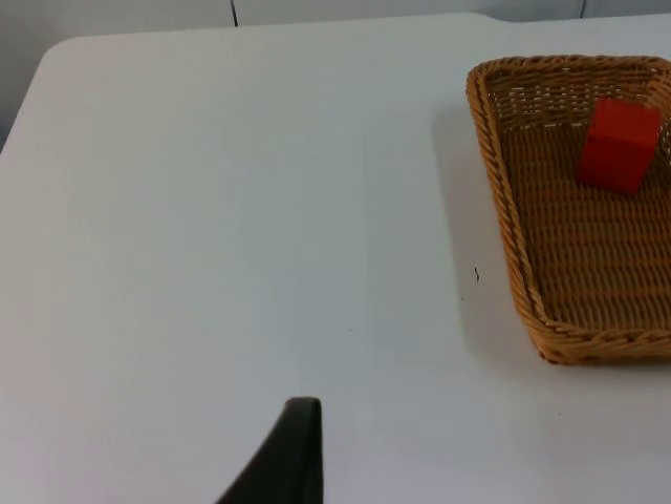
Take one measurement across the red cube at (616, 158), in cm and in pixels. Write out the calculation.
Real size ≈ 7.1 cm
Opposite edges: (607, 190), (632, 103)
Size in pixels = sqrt((632 - 607)^2 + (190 - 103)^2) = 91 px
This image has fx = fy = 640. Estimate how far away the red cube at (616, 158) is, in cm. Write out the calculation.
Distance = focal length * real size / size in pixels = 640 * 7.1 / 91 = 49.9 cm
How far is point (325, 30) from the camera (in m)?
0.747
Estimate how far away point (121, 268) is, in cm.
53.2
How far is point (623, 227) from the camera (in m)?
0.514
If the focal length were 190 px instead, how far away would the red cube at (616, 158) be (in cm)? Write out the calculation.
Distance = focal length * real size / size in pixels = 190 * 7.1 / 91 = 14.8 cm
